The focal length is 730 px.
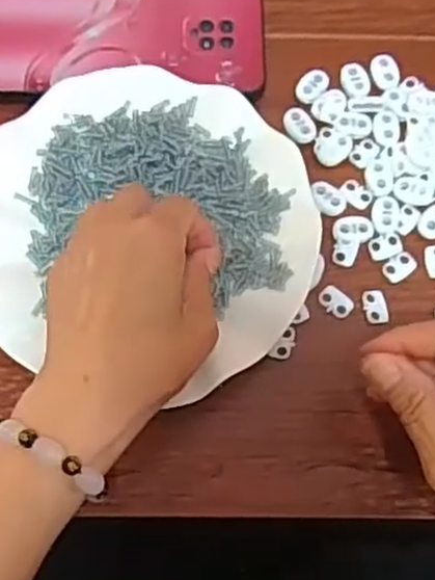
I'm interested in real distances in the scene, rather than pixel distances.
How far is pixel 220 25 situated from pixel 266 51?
31 mm

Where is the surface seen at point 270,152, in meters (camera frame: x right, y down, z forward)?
(0.028, -0.074, 0.413)

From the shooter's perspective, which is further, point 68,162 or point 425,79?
point 425,79

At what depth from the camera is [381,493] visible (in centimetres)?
37.2

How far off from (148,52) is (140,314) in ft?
0.66

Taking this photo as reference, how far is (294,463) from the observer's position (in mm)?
372

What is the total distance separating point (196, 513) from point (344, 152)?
0.725 ft

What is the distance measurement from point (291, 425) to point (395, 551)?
182 millimetres

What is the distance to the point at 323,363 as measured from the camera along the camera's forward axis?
38.6cm

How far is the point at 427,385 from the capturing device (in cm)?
32.1

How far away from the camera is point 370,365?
13.12 inches

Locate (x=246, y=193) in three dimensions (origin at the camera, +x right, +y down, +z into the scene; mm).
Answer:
(15, -51, 410)

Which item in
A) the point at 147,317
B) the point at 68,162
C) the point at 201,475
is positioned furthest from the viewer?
the point at 68,162

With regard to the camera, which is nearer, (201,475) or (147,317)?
(147,317)

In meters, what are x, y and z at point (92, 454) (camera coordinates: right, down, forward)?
(-0.052, 0.068, 0.297)

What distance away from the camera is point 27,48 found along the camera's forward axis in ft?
1.45

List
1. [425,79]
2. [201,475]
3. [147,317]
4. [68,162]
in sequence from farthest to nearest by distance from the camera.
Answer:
[425,79] → [68,162] → [201,475] → [147,317]

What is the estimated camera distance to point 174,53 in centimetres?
44.6

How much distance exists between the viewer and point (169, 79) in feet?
1.41

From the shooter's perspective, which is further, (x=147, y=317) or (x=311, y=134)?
(x=311, y=134)

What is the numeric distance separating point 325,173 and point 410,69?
0.289 feet

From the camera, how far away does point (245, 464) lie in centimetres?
37.0

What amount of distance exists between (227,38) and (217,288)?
158 mm
